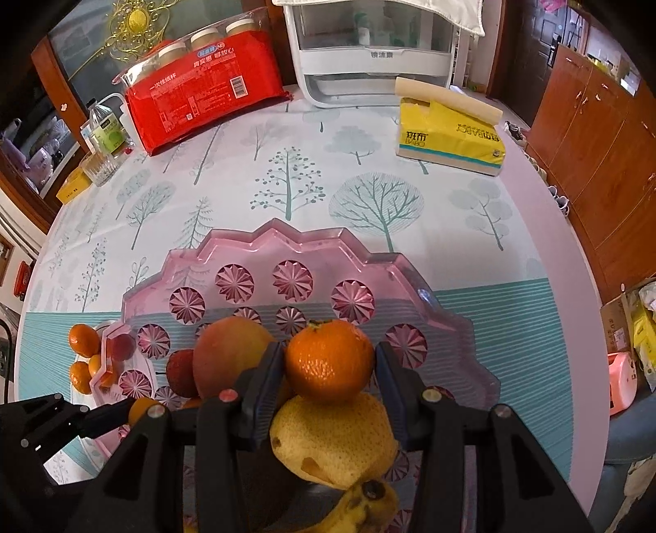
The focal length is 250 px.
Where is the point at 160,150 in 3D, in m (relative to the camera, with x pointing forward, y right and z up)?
(0.361, -0.333, 0.260)

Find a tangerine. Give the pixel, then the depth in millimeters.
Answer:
[330,359], 103 millimeters

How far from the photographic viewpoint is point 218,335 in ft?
0.446

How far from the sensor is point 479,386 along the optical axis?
0.105 metres

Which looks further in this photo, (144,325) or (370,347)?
(144,325)

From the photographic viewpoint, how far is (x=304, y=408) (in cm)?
11.6

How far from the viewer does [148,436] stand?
5.0 centimetres

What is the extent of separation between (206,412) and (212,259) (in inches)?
4.72

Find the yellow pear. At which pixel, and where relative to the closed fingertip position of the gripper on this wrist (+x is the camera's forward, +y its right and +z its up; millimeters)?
(334,439), offset (-27, 2, -37)

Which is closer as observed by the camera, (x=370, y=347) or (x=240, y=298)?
(x=370, y=347)

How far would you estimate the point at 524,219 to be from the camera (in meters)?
0.224

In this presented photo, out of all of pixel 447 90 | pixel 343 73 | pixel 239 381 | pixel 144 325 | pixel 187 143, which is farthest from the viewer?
pixel 187 143

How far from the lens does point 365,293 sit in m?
0.152

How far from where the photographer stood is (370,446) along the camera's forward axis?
99mm

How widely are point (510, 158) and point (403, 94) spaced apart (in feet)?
0.631

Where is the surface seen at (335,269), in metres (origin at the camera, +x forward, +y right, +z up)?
(0.156, 0.004, 0.008)

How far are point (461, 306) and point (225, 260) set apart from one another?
7.49 inches

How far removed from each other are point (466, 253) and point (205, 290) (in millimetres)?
229

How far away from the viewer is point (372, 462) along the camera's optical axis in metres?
0.095
